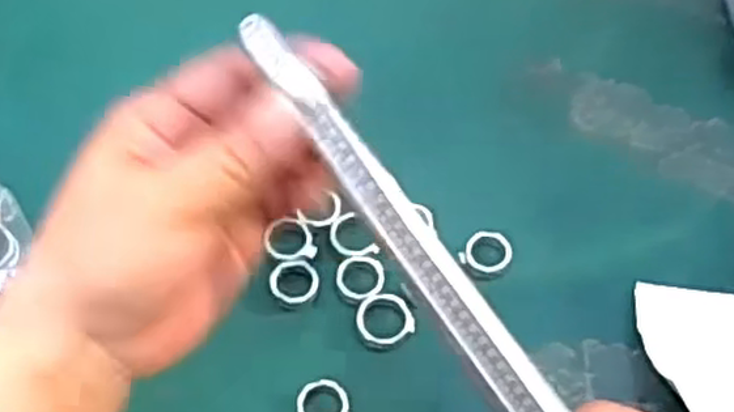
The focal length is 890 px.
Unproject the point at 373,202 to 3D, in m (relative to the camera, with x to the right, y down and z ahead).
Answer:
(0.002, -0.001, 0.276)

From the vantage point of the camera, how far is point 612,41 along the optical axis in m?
0.461

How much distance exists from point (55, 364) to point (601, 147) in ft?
0.904

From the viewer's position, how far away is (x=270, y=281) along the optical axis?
383mm

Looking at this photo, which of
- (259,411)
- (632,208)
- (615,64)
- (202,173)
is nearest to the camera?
(202,173)

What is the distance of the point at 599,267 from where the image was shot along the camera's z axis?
0.397 metres

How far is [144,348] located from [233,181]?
6.3 cm

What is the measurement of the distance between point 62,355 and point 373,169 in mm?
110

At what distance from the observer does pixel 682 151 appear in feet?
1.398

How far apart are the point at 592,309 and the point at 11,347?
0.240 metres

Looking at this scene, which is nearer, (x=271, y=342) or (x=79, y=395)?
(x=79, y=395)

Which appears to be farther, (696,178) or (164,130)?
(696,178)

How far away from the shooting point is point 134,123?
278mm

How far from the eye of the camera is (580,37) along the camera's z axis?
46.2cm

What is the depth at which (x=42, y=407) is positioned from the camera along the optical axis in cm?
26.0

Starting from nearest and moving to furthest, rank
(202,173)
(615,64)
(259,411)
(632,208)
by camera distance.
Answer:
1. (202,173)
2. (259,411)
3. (632,208)
4. (615,64)

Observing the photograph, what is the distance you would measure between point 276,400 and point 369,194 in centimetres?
12.8

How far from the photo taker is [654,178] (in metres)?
0.419

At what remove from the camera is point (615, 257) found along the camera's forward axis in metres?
0.398

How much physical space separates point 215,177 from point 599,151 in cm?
22.9

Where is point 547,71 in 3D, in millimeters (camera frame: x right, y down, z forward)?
(91, -67, 452)

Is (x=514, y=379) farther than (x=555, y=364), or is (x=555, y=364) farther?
(x=555, y=364)

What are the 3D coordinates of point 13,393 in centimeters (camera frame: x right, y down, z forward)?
(-10.5, 5.5, 25.8)
